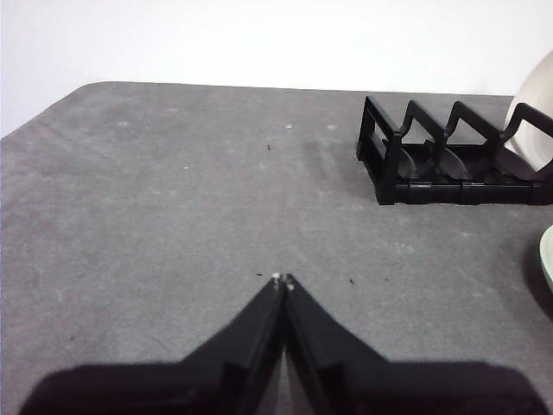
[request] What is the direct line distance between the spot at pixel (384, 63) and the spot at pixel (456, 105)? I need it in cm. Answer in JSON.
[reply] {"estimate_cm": 28.5}
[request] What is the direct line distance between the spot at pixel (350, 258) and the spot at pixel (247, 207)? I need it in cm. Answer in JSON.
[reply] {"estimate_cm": 11.9}
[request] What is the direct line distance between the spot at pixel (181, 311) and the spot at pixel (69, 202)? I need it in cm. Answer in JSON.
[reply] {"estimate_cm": 19.2}
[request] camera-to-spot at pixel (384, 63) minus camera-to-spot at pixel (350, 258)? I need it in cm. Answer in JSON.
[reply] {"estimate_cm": 40.8}
